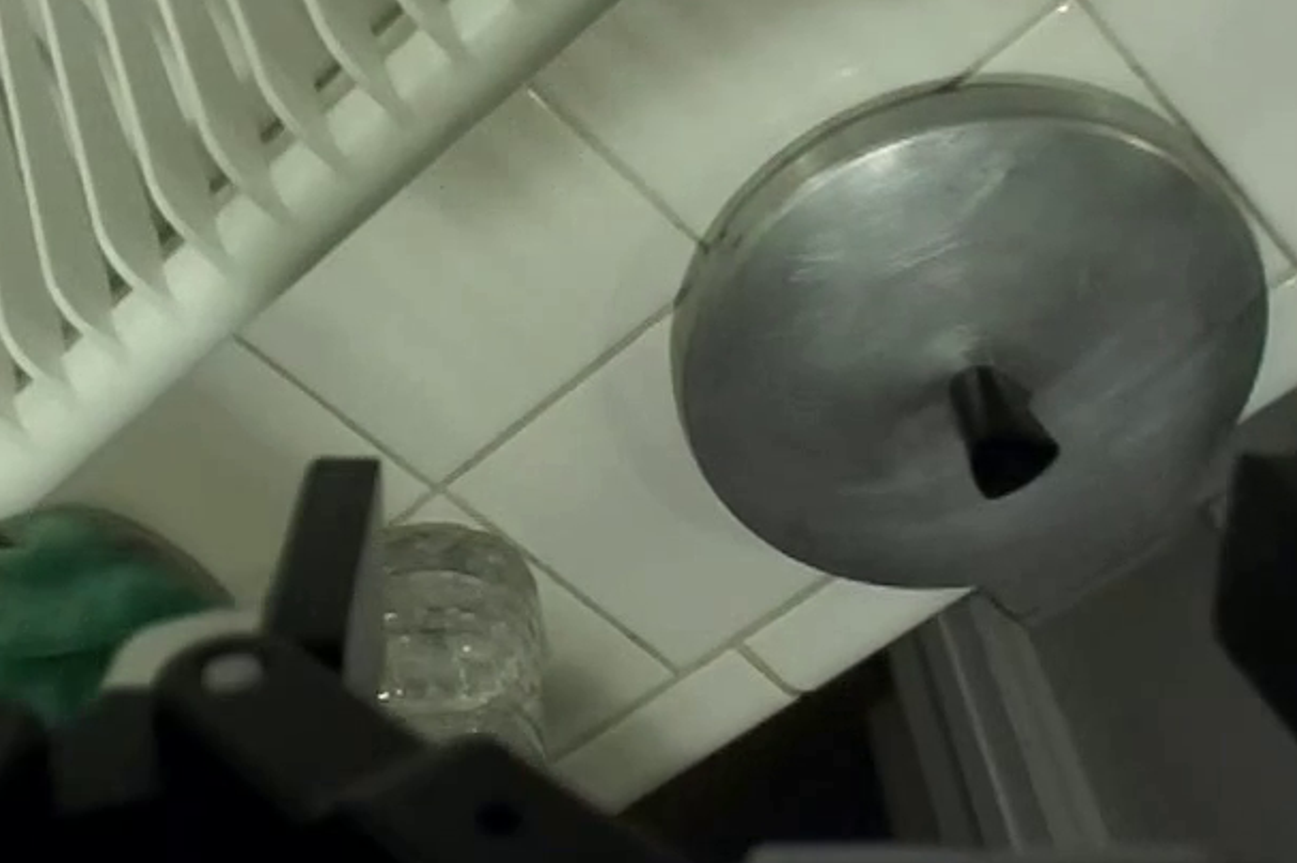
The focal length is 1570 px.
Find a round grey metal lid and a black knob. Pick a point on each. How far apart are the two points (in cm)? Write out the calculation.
Round grey metal lid: at (969, 330), depth: about 39.9 cm
Black knob: at (1007, 441), depth: about 37.9 cm
Gap across the image: about 2.7 cm
Depth gap = 39.9 - 37.9 = 2.0 cm
Total distance = sqrt(gap across the image^2 + depth gap^2) = sqrt(2.7^2 + 2.0^2) = 3.4 cm
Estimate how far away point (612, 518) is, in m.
0.476
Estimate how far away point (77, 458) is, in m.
0.314
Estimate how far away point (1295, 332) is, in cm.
43.4
